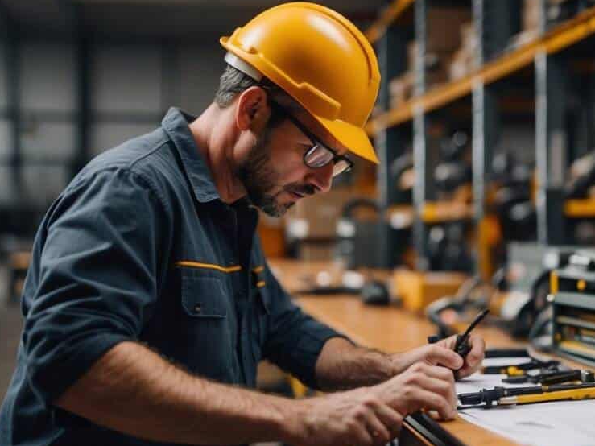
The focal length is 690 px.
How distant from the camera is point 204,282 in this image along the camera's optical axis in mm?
1308

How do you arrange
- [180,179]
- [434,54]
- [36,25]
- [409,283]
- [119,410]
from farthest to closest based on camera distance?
[36,25] → [434,54] → [409,283] → [180,179] → [119,410]

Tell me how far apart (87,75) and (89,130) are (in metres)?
0.99

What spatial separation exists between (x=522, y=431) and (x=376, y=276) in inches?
98.5

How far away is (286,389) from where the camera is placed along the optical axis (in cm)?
305

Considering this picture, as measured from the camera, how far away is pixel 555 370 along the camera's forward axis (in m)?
1.36

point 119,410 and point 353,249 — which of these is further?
point 353,249

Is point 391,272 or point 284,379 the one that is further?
point 391,272

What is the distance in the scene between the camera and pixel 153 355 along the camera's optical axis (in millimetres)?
1043

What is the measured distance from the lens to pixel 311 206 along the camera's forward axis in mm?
4930

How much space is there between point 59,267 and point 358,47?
2.43 ft

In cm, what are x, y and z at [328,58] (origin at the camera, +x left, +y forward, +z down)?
(-6, 136, -32)

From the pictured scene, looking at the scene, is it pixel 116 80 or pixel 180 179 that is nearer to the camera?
pixel 180 179

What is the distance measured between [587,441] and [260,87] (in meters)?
0.85

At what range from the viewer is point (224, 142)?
4.74 feet

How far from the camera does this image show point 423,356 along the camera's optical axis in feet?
4.66

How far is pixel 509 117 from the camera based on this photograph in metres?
6.61

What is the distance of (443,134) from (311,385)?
9.73 ft

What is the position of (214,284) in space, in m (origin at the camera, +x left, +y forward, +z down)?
(0.16, 1.33, 0.12)

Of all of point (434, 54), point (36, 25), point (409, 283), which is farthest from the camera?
point (36, 25)

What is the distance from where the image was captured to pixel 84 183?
3.86 ft

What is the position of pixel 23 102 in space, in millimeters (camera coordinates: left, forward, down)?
(4945, 12872, -2178)

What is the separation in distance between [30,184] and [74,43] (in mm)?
2713
